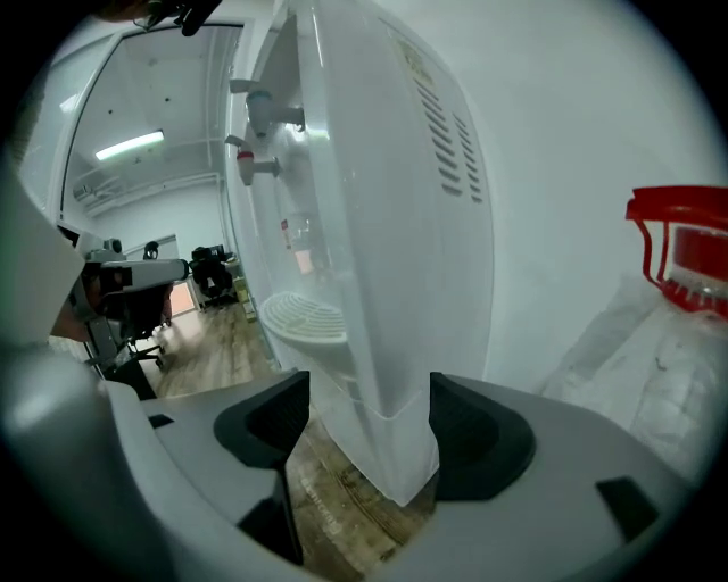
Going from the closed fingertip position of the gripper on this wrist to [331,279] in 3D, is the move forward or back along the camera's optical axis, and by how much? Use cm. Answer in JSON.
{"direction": "forward", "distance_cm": 5.7}

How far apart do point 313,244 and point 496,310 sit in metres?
0.32

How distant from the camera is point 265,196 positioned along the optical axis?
0.810 ft

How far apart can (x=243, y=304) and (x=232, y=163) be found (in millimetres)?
1425

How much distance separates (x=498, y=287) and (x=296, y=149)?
1.159 feet

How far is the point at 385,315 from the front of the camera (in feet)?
0.32

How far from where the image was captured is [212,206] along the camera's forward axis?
301.4 centimetres

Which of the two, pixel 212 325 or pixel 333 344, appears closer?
pixel 333 344

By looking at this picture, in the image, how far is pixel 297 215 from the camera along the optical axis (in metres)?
0.19

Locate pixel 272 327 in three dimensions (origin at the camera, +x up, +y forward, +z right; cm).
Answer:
(-3.4, 15.2, -8.8)

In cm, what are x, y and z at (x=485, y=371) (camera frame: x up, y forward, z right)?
(-17.1, 31.0, 26.1)

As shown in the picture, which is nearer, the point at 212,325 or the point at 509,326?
the point at 509,326

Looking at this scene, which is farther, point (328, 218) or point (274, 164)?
point (274, 164)

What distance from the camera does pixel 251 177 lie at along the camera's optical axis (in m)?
0.19

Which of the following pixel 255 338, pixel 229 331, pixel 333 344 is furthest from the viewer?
pixel 229 331

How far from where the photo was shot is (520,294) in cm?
22.7

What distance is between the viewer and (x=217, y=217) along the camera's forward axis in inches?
123.89

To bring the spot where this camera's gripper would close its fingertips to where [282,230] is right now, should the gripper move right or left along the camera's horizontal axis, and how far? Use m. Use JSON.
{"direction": "left", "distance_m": 0.117}

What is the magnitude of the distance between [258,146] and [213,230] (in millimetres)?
4580

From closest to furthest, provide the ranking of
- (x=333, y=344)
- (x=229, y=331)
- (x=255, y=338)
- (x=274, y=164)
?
1. (x=333, y=344)
2. (x=274, y=164)
3. (x=255, y=338)
4. (x=229, y=331)

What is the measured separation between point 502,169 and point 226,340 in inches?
74.22

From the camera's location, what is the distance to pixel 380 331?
0.321 ft

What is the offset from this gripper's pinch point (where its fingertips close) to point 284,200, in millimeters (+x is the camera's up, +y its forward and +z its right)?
(176, 98, -99)

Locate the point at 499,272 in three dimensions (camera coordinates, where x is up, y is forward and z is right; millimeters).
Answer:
(33, 244, 226)

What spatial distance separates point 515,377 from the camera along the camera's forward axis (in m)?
0.26

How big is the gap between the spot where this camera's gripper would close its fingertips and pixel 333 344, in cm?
2.3

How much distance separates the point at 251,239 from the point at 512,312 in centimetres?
87.2
